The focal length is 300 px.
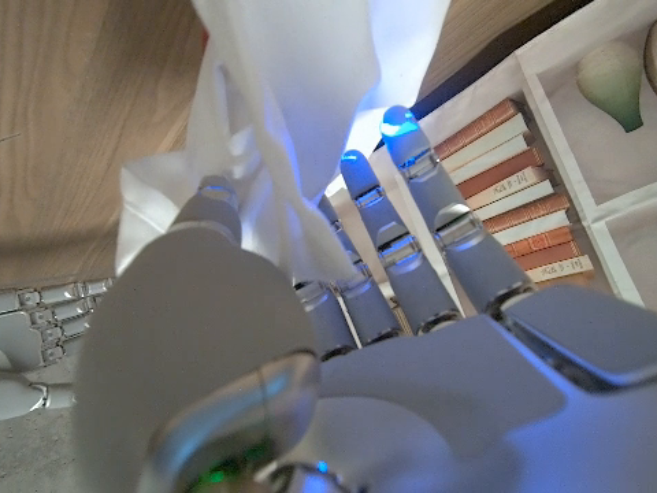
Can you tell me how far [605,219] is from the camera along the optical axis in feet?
1.107

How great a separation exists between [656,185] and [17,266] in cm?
76.9

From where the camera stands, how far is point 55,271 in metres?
0.473

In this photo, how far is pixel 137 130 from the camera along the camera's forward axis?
0.267 metres

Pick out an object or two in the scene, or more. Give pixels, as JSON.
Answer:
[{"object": "napkin", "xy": [282, 125]}]

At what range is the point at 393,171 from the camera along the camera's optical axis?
460mm

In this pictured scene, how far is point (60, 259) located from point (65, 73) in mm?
361

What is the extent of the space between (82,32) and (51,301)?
296 millimetres

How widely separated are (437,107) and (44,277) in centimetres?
66.4

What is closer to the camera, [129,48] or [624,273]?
[129,48]

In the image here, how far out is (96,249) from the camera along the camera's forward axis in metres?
0.458

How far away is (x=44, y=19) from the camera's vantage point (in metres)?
0.162

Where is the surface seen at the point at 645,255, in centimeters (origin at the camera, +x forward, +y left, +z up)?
(32.7, -31.8, -0.9)

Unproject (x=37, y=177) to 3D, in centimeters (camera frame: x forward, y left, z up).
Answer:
(26.6, 26.8, 5.8)

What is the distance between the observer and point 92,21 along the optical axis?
0.571 ft

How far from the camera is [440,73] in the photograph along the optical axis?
0.394 metres

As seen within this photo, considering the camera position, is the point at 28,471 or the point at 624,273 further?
the point at 28,471

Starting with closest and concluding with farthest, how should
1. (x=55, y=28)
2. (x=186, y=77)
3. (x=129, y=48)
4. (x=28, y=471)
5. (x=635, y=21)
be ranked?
(x=55, y=28)
(x=129, y=48)
(x=186, y=77)
(x=635, y=21)
(x=28, y=471)
